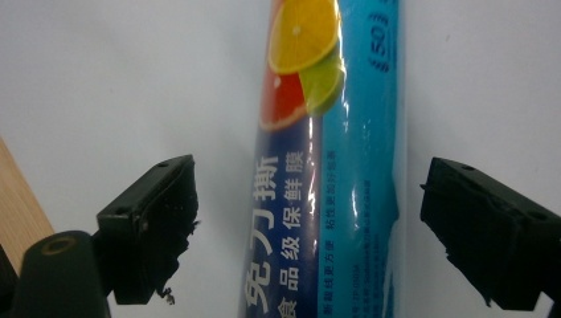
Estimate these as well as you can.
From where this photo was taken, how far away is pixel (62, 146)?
About 14.9 cm
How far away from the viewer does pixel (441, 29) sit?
About 16.6 cm
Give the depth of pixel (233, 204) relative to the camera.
About 14.6 cm
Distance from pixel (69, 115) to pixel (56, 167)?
About 2.8 cm
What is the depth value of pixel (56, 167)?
About 14.7 cm
